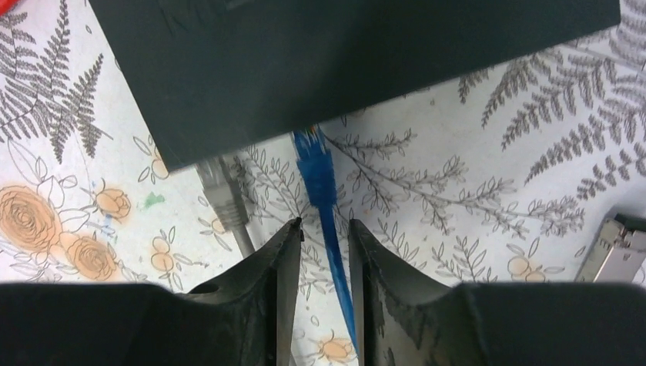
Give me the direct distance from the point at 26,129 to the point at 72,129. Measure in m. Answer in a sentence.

The straight-line distance between the point at 26,129 and the point at 72,129 is 0.026 m.

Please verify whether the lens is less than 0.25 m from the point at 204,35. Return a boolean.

True

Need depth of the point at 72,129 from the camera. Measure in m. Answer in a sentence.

The point at 72,129 appears at a camera distance of 0.161 m.

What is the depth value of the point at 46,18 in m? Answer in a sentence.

Looking through the camera, the point at 46,18 is about 0.147 m away.

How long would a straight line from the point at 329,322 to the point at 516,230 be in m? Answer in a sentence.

The point at 329,322 and the point at 516,230 are 0.100 m apart.

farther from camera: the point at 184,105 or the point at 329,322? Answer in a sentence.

Depth comparison of the point at 184,105 and the point at 329,322: the farther is the point at 329,322.

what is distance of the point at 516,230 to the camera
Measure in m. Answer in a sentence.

In camera coordinates, the point at 516,230 has a depth of 0.143 m.

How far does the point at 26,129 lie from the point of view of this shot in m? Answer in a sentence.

Seen from the camera, the point at 26,129 lies at a depth of 0.165 m.

